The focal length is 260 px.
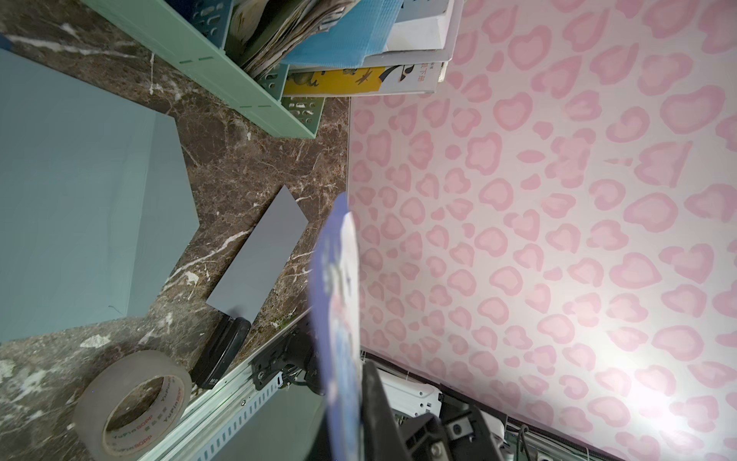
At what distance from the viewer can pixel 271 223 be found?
1.497 feet

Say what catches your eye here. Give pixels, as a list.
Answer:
- envelope (339, 279)

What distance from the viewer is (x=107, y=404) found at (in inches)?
10.45

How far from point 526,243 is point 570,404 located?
0.393 meters

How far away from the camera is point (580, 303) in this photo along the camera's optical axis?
57.9 centimetres

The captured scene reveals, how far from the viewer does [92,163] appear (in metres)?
0.248

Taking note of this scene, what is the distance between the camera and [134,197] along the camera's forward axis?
28.2cm

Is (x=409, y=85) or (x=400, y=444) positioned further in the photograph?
(x=409, y=85)

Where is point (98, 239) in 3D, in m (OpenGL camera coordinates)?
(-0.266, -0.009, -0.261)

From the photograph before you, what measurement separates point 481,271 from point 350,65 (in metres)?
0.600

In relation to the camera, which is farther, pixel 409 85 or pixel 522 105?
pixel 522 105

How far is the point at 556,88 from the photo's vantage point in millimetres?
508

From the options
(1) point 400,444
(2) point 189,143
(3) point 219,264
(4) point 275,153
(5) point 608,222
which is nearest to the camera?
(1) point 400,444

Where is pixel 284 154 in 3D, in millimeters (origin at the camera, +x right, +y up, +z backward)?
(-136, 127, -462)

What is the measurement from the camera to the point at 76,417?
0.877ft

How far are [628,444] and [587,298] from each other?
13.24 inches

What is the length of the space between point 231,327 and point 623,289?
0.762 meters

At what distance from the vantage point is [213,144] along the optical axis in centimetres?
34.8
